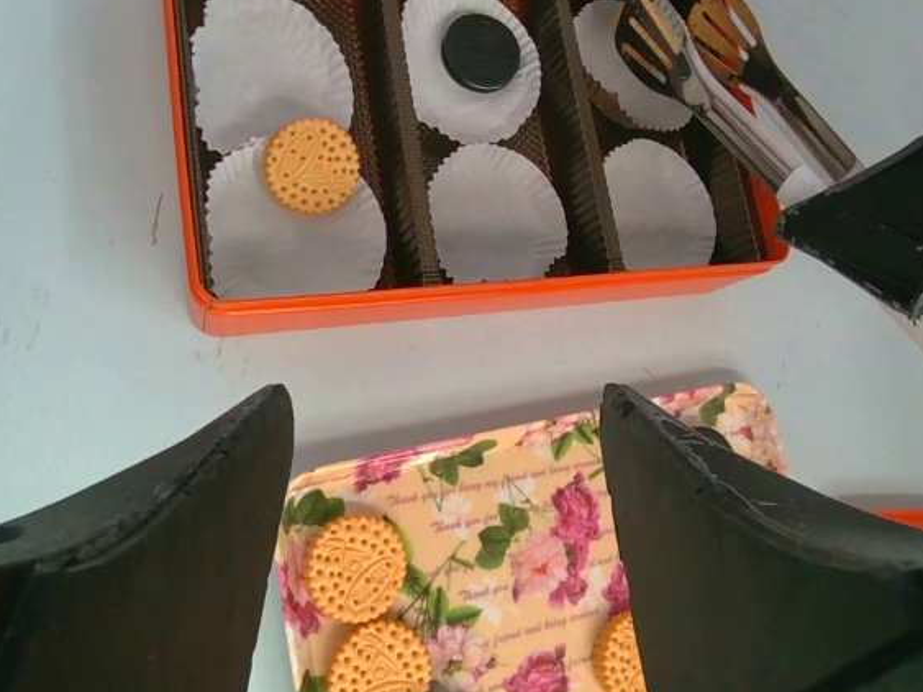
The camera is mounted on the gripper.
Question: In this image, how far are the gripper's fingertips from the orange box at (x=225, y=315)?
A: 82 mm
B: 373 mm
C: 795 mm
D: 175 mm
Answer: D

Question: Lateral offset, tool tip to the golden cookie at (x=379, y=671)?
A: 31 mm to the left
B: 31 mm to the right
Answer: A

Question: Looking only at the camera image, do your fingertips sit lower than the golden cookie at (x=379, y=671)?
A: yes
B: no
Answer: B

